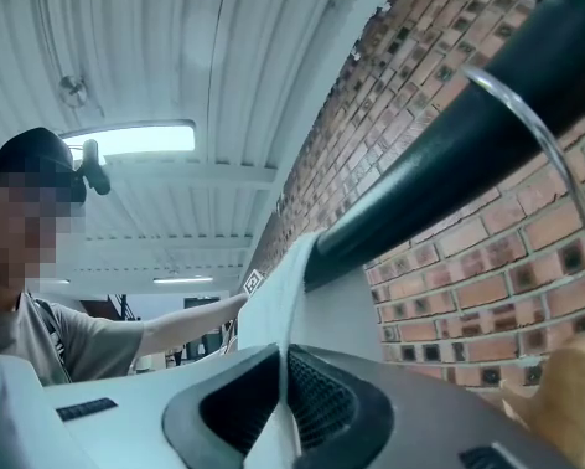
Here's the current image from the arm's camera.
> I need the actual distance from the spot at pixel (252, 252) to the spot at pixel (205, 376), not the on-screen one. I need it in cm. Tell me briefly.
Roughly 260 cm in a straight line.
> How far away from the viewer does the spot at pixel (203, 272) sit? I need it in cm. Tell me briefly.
382 cm from the camera.
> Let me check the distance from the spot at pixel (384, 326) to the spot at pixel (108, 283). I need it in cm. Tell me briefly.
Looks like 522 cm.
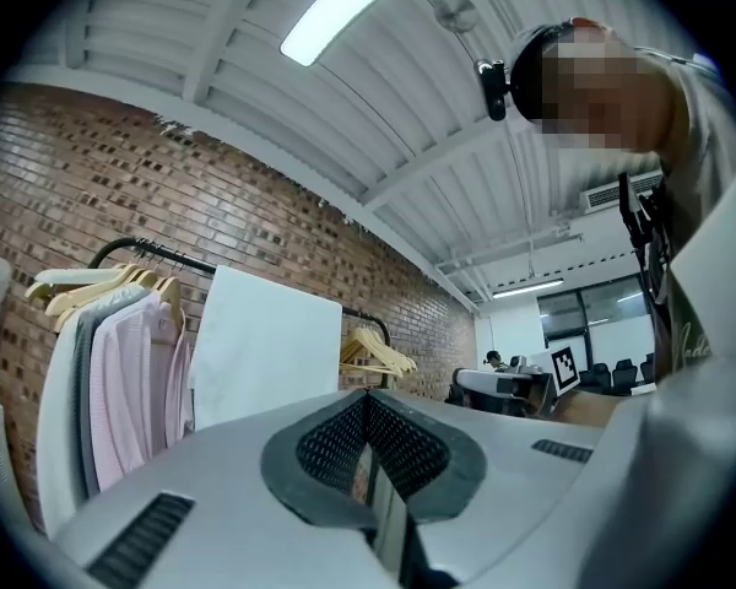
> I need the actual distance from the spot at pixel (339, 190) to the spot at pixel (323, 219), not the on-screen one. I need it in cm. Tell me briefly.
Roughly 40 cm in a straight line.
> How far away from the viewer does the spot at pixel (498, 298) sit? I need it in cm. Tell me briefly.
354 cm from the camera.
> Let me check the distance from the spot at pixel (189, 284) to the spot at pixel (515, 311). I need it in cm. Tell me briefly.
Looks like 467 cm.
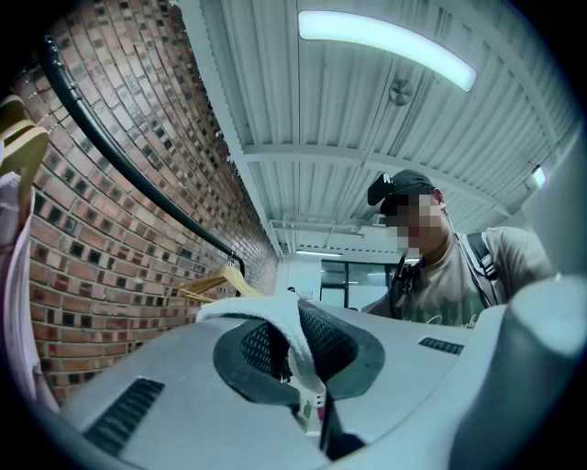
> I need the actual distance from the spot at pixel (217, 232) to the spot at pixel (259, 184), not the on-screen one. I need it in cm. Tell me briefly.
Roughly 133 cm in a straight line.
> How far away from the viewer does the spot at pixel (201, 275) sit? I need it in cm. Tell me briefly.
88 cm from the camera.
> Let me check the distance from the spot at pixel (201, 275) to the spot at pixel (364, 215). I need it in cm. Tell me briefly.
Looks like 281 cm.
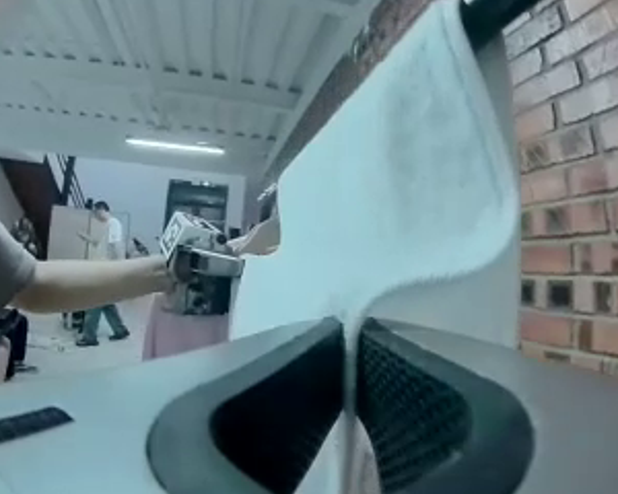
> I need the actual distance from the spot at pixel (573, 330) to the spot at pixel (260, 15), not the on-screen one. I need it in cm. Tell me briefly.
Roughly 224 cm in a straight line.
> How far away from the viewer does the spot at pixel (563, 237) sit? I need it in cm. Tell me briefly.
42 cm from the camera.
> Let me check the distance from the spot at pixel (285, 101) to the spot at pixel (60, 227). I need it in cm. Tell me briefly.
Looks like 507 cm.
